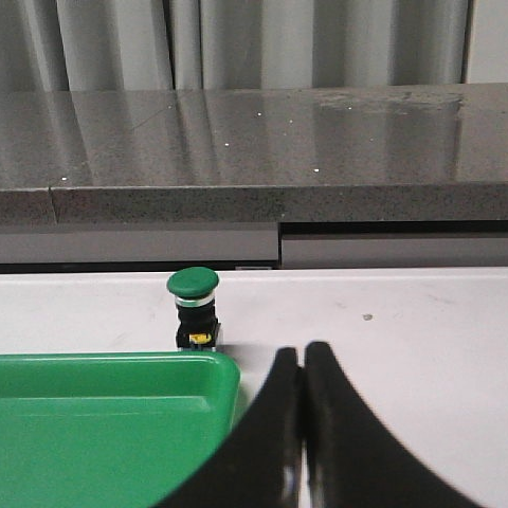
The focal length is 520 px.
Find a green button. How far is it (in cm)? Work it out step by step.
Location: (189, 283)
Endpoints: (167, 282), (218, 282)
Size in pixels = 218 − 167 = 51 px
True size ≈ 3.7 cm
Depth = focal length × true size / size in pixels = 520 × 3.7 / 51 = 37.7 cm
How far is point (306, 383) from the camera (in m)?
0.094
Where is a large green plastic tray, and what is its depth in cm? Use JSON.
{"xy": [97, 431], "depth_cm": 36.0}
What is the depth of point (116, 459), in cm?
33.7
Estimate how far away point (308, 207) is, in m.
0.523
